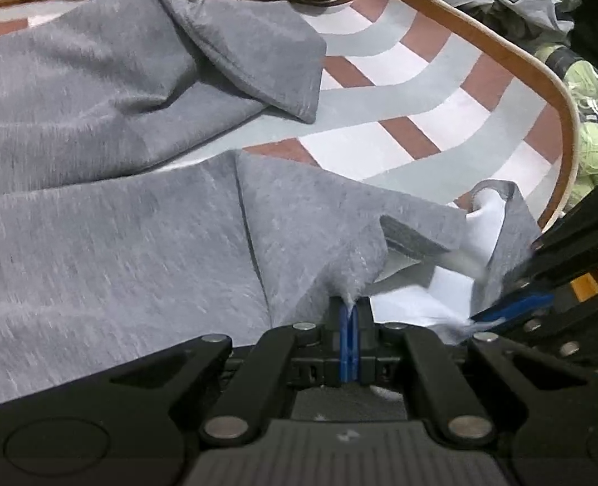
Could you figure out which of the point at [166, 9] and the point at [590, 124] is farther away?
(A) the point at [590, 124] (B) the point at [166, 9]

A

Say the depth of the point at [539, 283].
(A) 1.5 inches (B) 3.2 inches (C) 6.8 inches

C

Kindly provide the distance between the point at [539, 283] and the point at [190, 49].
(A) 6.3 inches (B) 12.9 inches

B

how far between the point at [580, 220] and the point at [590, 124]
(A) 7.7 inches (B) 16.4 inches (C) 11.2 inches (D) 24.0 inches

B

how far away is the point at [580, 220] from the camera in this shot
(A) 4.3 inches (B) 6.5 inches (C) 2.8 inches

B

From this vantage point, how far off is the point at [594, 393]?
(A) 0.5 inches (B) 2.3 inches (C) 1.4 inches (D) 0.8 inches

B

